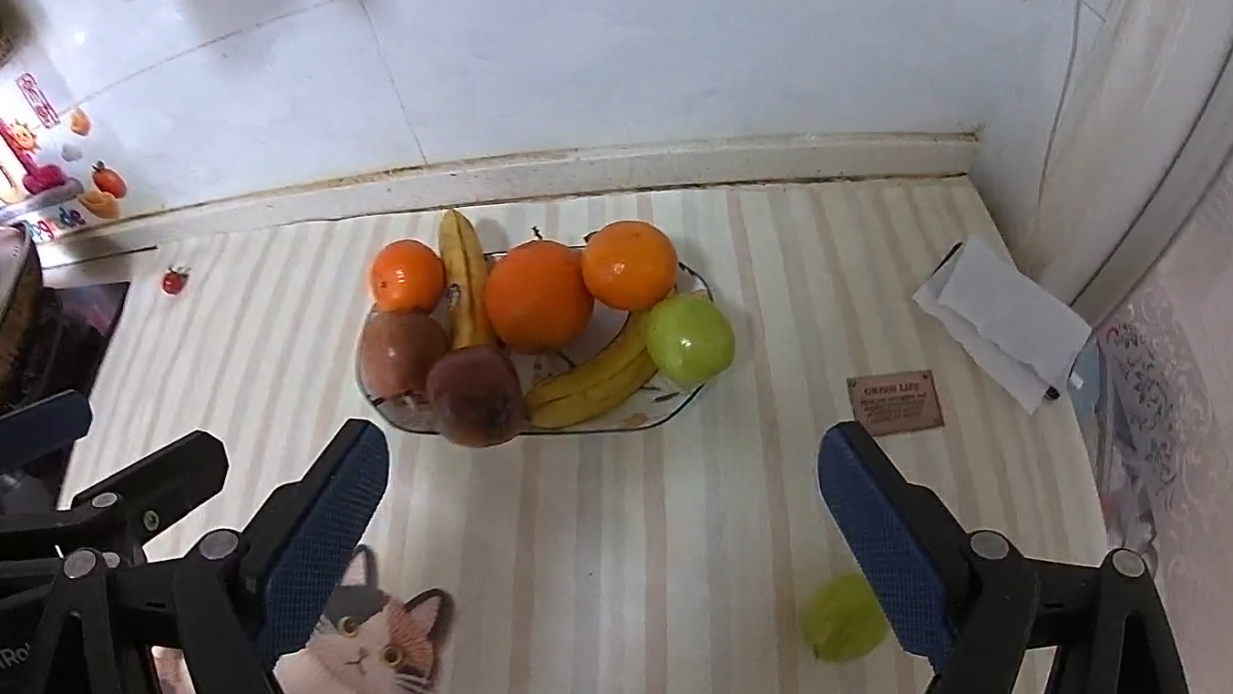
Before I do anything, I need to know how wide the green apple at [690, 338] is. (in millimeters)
54 millimeters
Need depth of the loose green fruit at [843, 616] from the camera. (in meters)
0.260 meters
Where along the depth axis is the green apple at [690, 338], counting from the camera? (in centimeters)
34.5 centimeters
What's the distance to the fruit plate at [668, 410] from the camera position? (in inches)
14.8 inches
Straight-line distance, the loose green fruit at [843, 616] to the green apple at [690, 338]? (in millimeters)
199 millimeters
